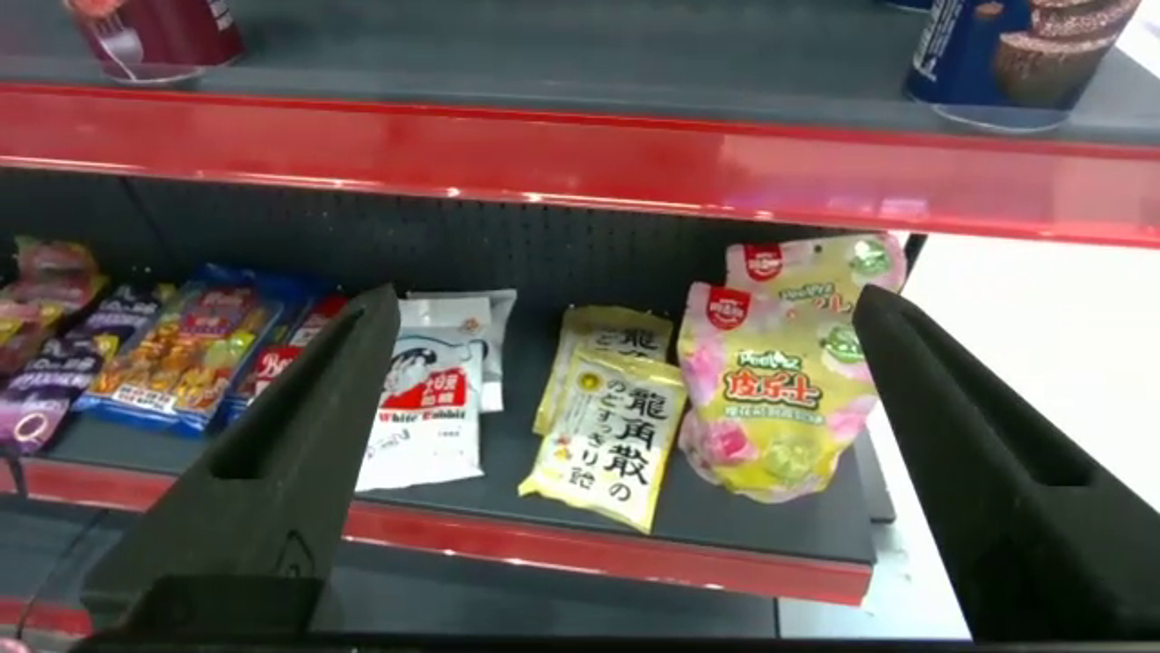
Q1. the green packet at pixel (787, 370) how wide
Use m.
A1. 0.156

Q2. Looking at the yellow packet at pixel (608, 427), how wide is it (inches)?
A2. 4.5

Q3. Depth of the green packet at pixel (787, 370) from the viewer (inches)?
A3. 19.7

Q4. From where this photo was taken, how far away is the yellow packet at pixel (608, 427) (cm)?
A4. 61.2

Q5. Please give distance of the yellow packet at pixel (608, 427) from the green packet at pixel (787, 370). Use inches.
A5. 7.7

